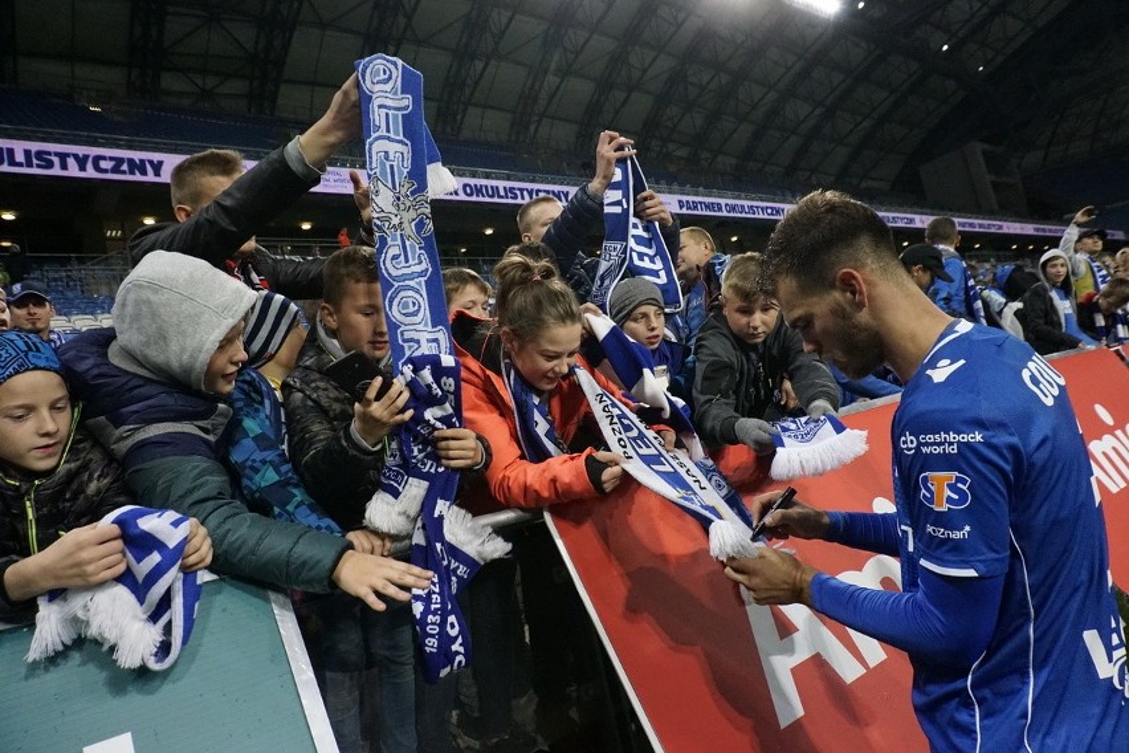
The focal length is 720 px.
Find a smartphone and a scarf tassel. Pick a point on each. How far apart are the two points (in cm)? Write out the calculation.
Smartphone: pixel (358, 375), depth ~ 99.0 cm
Scarf tassel: pixel (819, 455), depth ~ 123.1 cm
Difference across the image ~ 72.9 cm
Depth difference = 123.1 - 99.0 = 24.1 cm
Straight-line distance = sqrt(difference across the image**2 + depth difference**2) = sqrt(72.9**2 + 24.1**2) = 76.8 cm
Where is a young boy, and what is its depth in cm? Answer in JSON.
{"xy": [190, 422], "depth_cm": 99.9}
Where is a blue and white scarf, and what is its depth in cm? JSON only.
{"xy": [415, 351], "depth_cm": 102.9}
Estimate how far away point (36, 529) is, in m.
0.889
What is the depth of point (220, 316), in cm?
101.9
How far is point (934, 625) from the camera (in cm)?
82.4
